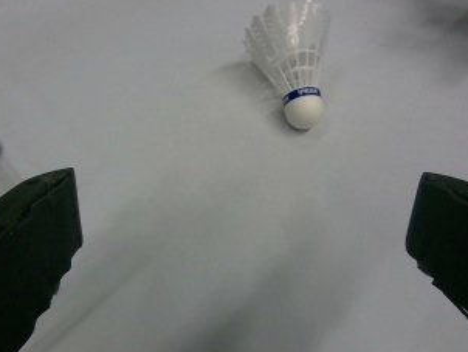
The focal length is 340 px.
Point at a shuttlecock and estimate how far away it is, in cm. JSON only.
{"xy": [290, 50], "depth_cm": 22.2}
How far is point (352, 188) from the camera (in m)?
0.211
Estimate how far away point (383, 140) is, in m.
0.234
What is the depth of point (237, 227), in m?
0.192
